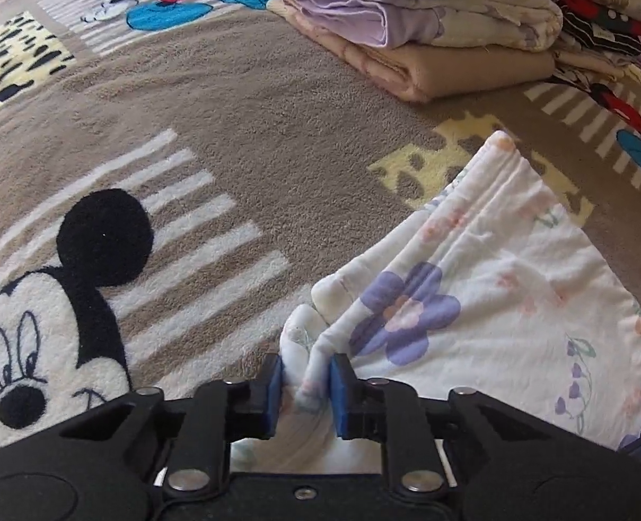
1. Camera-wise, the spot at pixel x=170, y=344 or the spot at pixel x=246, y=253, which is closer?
the spot at pixel x=170, y=344
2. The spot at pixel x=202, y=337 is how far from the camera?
16.4 centimeters
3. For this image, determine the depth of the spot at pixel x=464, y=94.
29.7 centimeters
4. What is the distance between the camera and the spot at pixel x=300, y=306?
16.3 centimeters
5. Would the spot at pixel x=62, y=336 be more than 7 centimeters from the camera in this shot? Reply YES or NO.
YES
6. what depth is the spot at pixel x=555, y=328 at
17.7 centimeters
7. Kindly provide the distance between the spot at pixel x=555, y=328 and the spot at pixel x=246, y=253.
16.3 centimeters
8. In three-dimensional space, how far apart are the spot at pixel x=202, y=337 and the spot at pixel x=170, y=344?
1.4 centimeters
